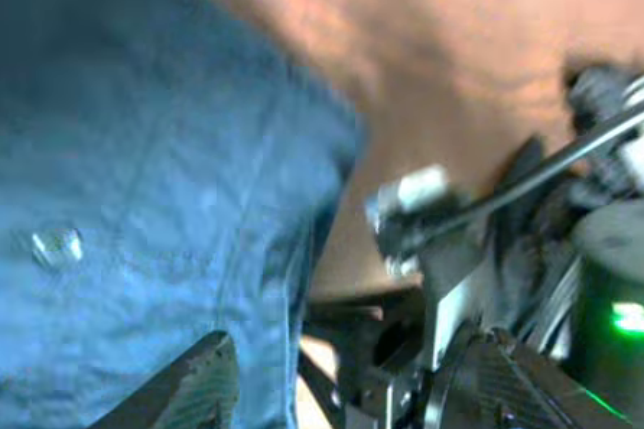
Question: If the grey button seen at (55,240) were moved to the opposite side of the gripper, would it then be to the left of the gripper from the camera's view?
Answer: No.

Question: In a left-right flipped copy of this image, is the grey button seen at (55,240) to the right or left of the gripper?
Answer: Right.

